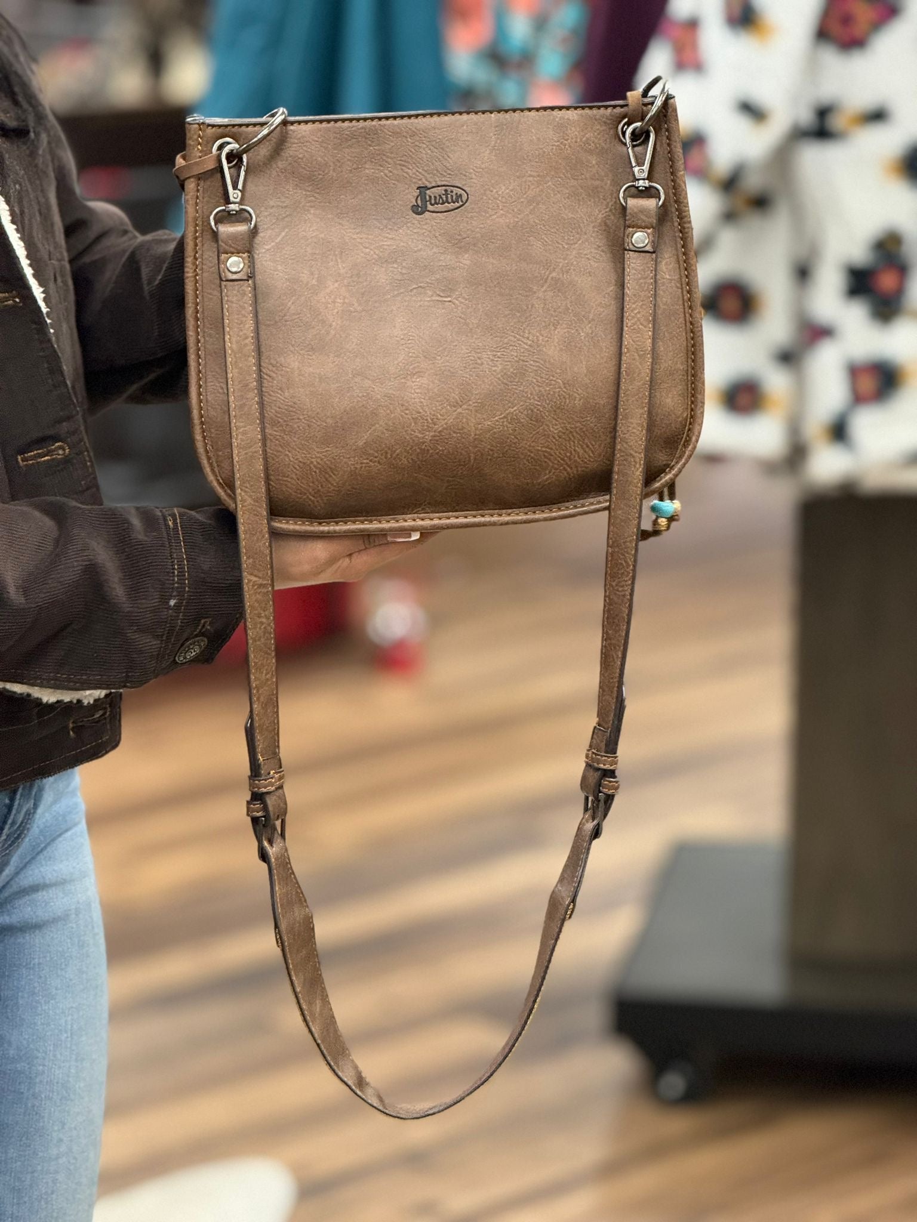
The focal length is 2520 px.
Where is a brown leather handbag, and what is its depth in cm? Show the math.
Pixel: (440, 383)
Edge pixels: (367, 1101), (462, 119)
Span in pixels = √((462 − 367)² + (1101 − 119)²) = 987 px
Real span ≈ 52.0 cm
Depth = focal length × real span / span in pixels = 2520 × 52.0 / 987 = 132.8 cm
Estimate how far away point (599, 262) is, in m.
1.333
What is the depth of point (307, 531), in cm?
134.6
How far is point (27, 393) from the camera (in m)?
1.357
